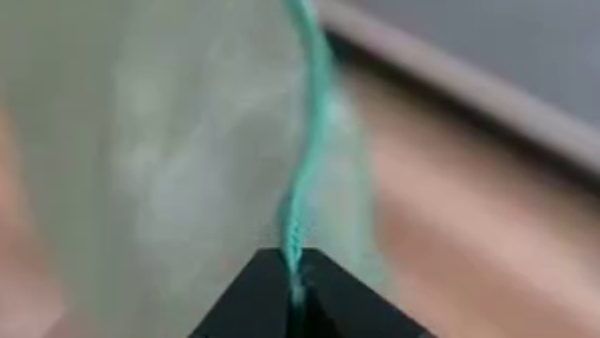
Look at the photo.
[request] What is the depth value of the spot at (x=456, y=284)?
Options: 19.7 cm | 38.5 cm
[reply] 38.5 cm
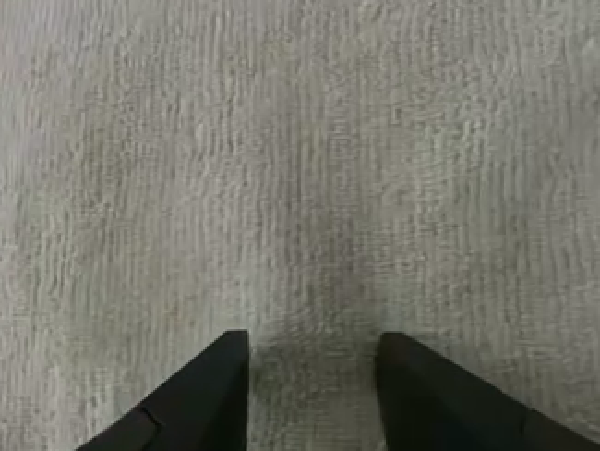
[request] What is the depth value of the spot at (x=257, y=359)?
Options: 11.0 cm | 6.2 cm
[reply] 11.0 cm
